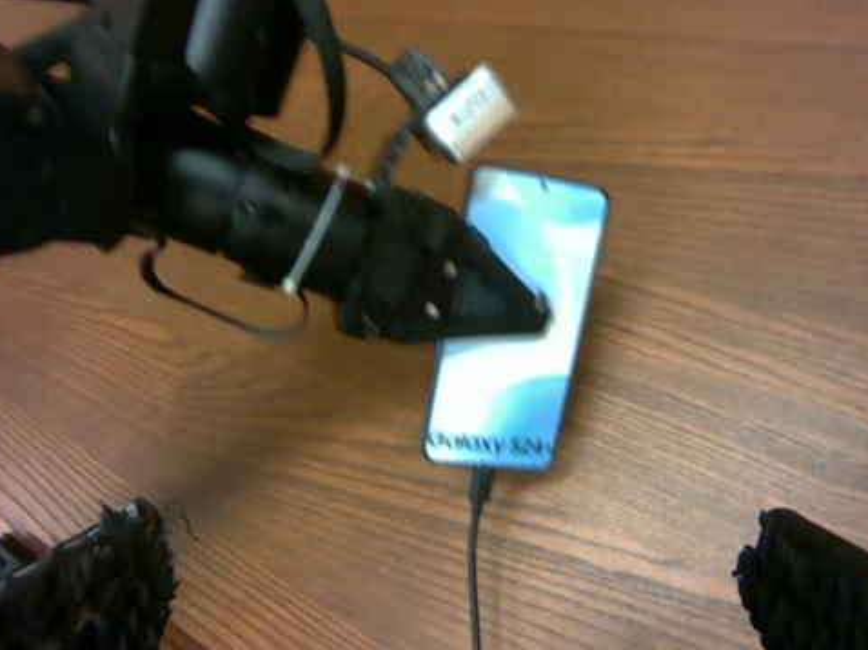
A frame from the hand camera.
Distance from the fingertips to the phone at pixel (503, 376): 21 cm.
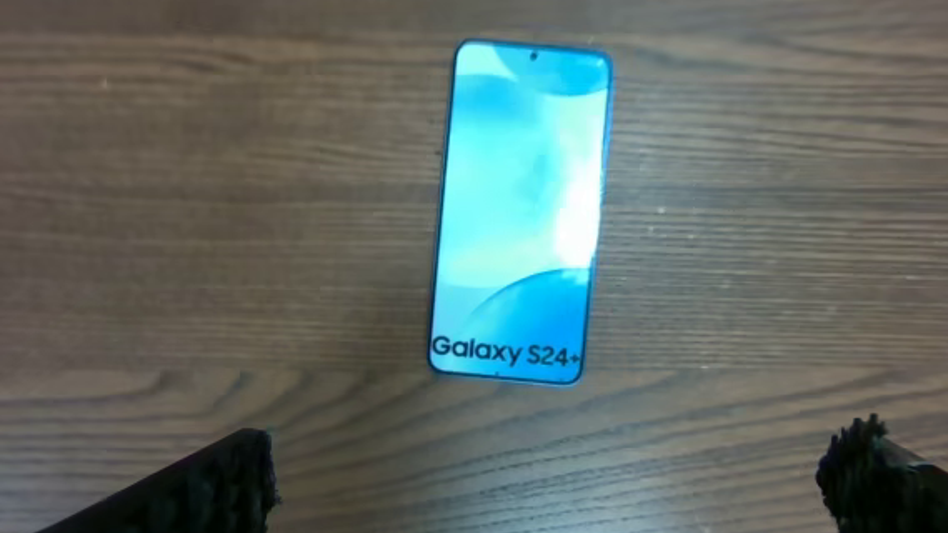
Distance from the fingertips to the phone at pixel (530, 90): 20 cm.
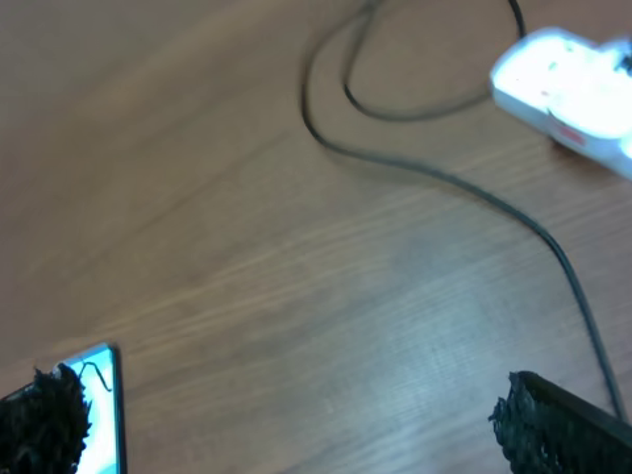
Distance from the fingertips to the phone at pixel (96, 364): 37 cm.
